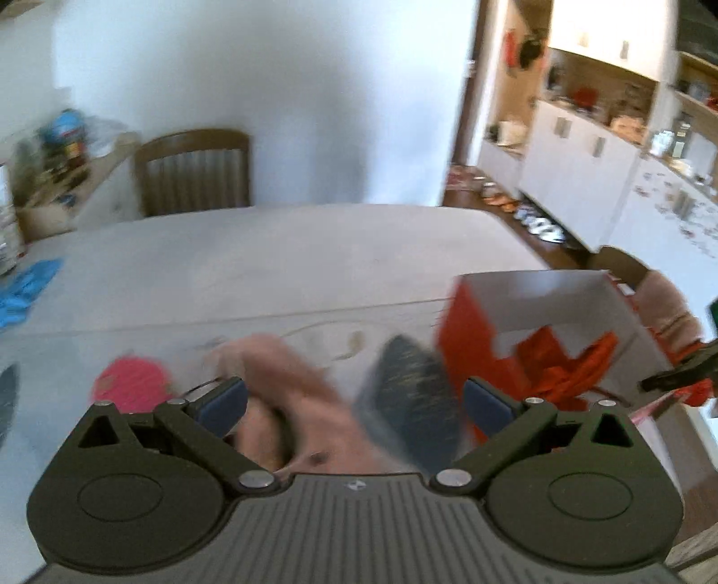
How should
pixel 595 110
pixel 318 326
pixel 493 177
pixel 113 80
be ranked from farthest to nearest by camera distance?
pixel 493 177
pixel 595 110
pixel 113 80
pixel 318 326

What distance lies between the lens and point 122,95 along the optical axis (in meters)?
0.851

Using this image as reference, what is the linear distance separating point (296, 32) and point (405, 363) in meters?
1.173

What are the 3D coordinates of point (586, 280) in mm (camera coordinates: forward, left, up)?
(387, -321, 27)

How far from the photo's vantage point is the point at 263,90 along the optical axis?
3.369ft

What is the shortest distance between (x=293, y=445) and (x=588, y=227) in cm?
237.7

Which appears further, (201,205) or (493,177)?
(493,177)

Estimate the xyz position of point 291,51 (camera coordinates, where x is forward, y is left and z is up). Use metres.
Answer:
(0.950, 0.229, 0.887)

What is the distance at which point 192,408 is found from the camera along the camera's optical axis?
0.093 metres

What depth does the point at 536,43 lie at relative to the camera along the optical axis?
200.9 centimetres

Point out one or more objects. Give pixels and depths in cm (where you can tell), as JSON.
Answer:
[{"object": "blue cloth", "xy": [27, 288]}, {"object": "white table", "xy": [269, 261], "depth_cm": 51.8}, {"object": "pale pink cloth", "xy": [292, 391], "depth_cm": 30.0}, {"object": "orange cloth", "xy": [566, 364], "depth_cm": 35.4}, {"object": "box", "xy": [467, 342], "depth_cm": 34.6}, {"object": "dark grey-blue cloth", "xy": [409, 391], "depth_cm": 36.7}]

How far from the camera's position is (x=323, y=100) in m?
1.111

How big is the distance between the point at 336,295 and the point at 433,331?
0.468 ft

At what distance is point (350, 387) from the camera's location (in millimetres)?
365

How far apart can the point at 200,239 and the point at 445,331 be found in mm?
438

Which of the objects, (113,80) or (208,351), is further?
(113,80)

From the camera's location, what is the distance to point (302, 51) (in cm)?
95.9

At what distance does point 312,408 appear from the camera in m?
0.288
